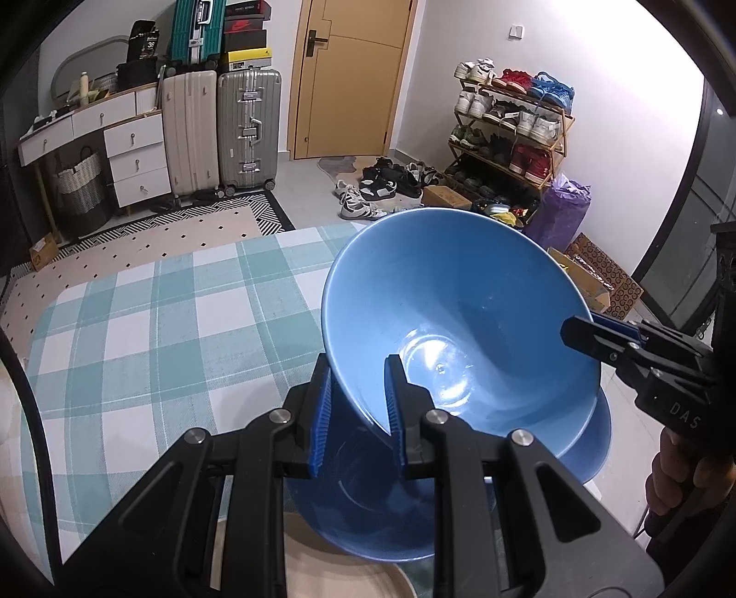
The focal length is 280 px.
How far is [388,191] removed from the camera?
5.444 ft

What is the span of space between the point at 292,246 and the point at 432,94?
83.67 inches

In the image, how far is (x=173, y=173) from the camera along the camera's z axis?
1.225 m

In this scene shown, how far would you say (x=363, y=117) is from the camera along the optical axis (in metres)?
2.093

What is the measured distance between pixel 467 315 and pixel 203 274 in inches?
14.82

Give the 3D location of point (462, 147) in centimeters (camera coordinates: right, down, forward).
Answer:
(61.0, -82.1, 145.1)

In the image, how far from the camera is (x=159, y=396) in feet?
0.786

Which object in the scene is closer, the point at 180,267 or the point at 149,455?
the point at 149,455

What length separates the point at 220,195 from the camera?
56.87 inches

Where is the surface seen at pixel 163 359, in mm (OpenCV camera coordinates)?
(-240, 89, 275)

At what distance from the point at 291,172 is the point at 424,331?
195.1 cm

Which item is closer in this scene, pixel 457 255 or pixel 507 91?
pixel 457 255

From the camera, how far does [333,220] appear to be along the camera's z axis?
1424 millimetres

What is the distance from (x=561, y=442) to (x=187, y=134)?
1694mm

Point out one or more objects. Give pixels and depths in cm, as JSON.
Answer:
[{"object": "checked worktop", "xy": [138, 331], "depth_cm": 29.1}]

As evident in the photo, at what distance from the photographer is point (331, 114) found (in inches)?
76.79

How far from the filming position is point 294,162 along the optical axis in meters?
2.030

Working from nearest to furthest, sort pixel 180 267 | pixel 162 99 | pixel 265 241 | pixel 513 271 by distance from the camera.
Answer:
pixel 513 271 → pixel 180 267 → pixel 265 241 → pixel 162 99
